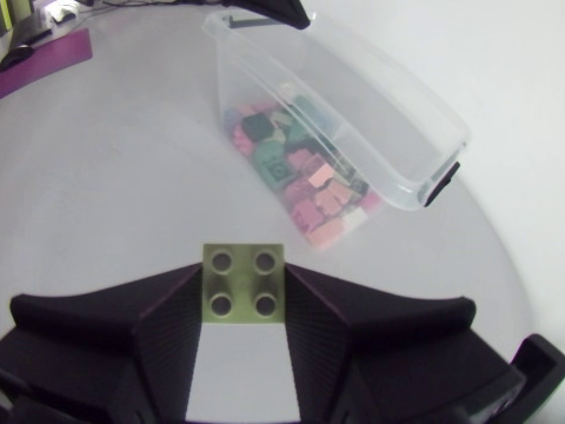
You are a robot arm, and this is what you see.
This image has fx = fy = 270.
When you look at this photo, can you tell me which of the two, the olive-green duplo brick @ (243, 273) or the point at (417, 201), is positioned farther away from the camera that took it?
the point at (417, 201)
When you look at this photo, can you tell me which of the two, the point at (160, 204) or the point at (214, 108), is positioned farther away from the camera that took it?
the point at (214, 108)
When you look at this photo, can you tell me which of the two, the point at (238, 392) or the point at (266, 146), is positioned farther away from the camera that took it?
the point at (266, 146)
